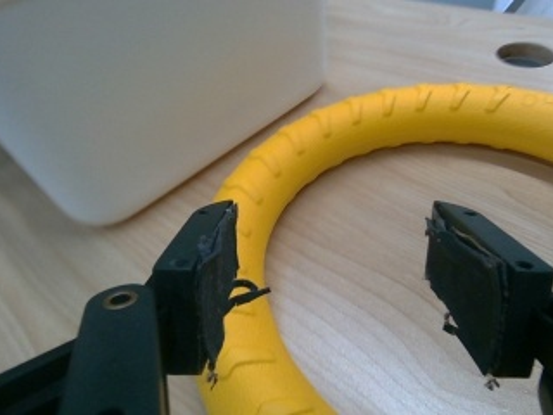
In this picture, how far from the camera is the white plastic bin seen at (133, 87)?
Options: 21.8 cm | 4.5 cm | 9.9 cm | 47.8 cm
21.8 cm
Let me know the depth of the point at (180, 386).
Options: 18.9 cm | 33.7 cm
18.9 cm
Which of the point at (203, 246) and the point at (396, 346) is at the greater distance from the camera?
Options: the point at (396, 346) | the point at (203, 246)
the point at (396, 346)
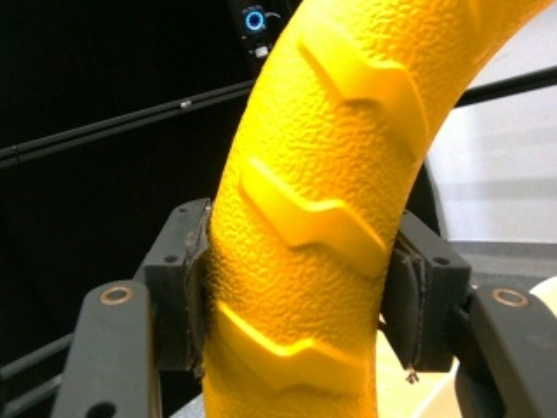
In this picture, how far from the camera is the point at (178, 357)?
Options: 30.8 cm | 15.3 cm | 7.6 cm | 62.0 cm
7.6 cm
Let me know the depth of the point at (258, 63).
Options: 59.5 cm | 127.5 cm | 273.4 cm
127.5 cm
Which of the point at (502, 258) and the point at (138, 18) is at the greater distance from the camera?
Options: the point at (138, 18) | the point at (502, 258)
the point at (502, 258)
